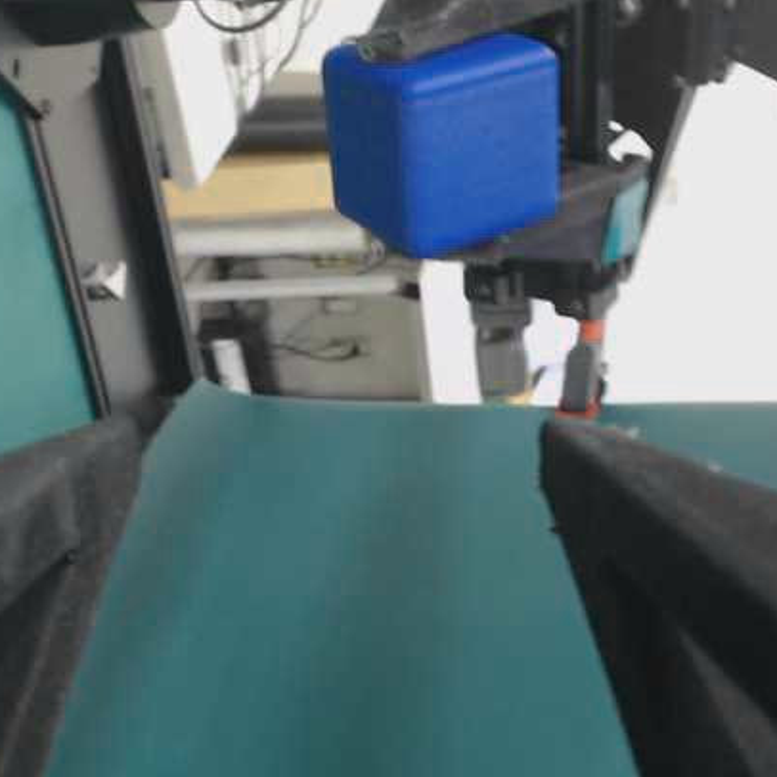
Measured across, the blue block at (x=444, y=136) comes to 5.0 centimeters.
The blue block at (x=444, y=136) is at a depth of 25.7 centimeters.
